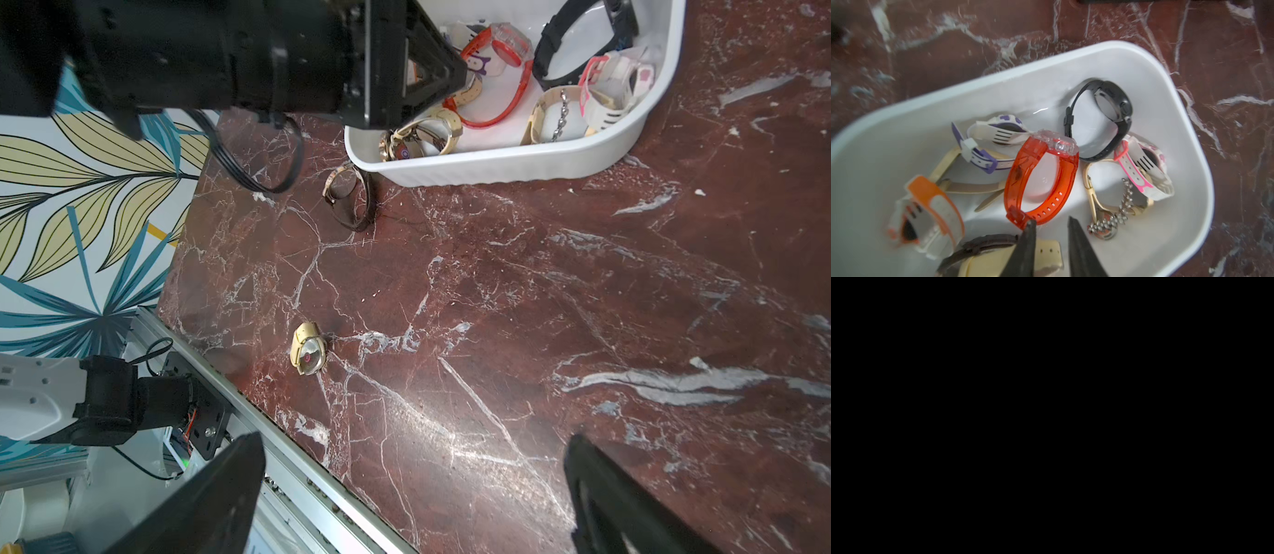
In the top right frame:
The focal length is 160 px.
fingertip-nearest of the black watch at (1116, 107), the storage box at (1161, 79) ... The black watch
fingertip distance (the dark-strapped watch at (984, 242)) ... 73 mm
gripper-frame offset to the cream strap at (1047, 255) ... 4 mm to the left, 30 mm down, 0 mm forward
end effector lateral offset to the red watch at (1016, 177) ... 28 mm to the left
